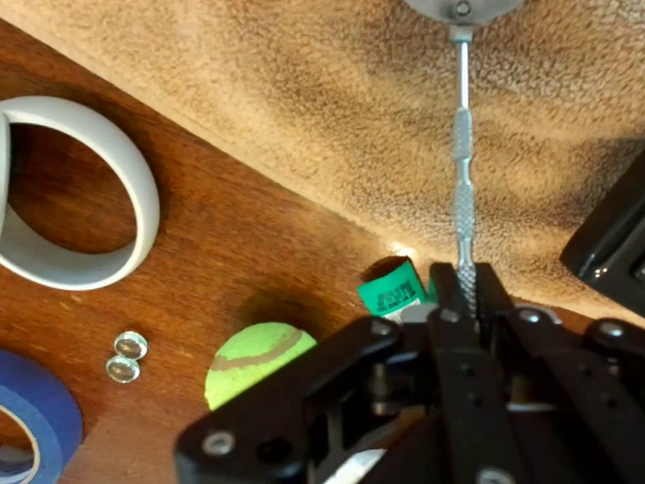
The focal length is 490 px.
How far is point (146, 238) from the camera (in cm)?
23.5
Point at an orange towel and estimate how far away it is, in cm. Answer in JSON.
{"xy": [312, 120], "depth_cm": 21.9}
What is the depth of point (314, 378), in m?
0.101
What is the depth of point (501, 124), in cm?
21.9
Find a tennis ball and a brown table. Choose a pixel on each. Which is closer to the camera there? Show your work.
Tennis ball: pixel (254, 363), depth ≈ 23.7 cm
Brown table: pixel (217, 256), depth ≈ 26.6 cm
Compare the depths: 23.7 < 26.6
Answer: tennis ball
